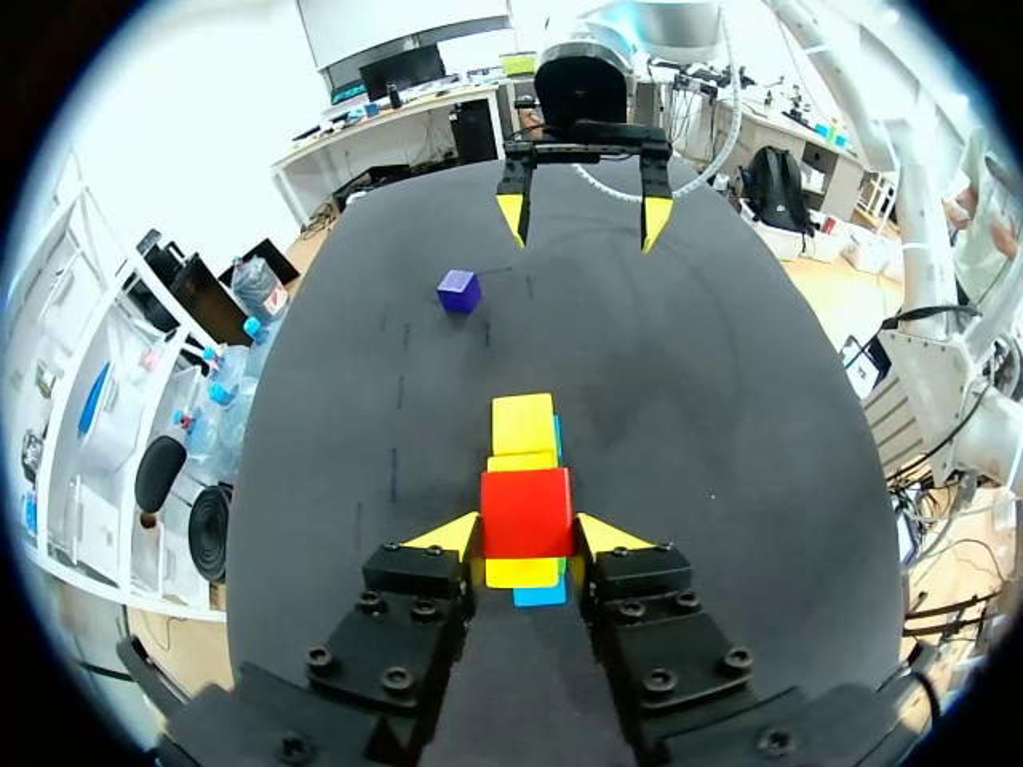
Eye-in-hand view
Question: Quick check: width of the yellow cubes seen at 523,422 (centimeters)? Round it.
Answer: 3 cm.

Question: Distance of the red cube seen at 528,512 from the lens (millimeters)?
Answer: 107 mm.

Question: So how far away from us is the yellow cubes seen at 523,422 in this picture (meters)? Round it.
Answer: 0.16 m.

